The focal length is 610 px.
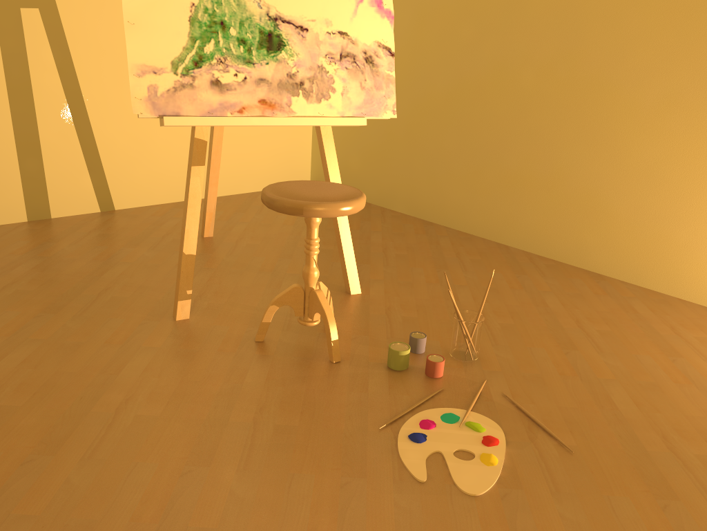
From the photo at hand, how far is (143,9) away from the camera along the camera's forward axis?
6.71 feet

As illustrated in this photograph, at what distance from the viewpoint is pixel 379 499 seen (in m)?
1.45

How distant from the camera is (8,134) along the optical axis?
3.16 meters

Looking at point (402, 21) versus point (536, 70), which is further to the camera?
point (402, 21)

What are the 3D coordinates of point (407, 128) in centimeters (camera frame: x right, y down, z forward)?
(34, -86, 386)

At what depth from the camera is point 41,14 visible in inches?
122

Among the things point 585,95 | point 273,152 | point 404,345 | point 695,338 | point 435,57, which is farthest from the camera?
point 273,152

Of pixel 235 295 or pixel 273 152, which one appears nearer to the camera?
pixel 235 295

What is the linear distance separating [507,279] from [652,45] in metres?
1.22

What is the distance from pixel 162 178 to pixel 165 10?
6.08 feet

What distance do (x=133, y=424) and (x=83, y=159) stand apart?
2.26m

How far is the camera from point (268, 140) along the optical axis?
14.1 ft

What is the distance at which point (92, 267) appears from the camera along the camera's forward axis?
2.75 meters

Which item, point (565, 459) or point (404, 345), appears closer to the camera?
point (565, 459)

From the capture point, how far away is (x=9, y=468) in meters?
1.47

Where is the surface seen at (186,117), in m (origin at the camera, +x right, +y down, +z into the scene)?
(-0.58, -0.51, 2.13)

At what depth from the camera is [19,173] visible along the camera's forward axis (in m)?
3.25

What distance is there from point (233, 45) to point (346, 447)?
4.77 feet

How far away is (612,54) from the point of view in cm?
286

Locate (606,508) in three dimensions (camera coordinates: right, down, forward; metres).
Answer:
(0.61, 0.58, 1.47)

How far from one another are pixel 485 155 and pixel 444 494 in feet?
7.78

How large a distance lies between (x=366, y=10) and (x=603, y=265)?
1.71m

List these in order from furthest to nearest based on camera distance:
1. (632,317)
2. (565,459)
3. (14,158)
(14,158) > (632,317) > (565,459)
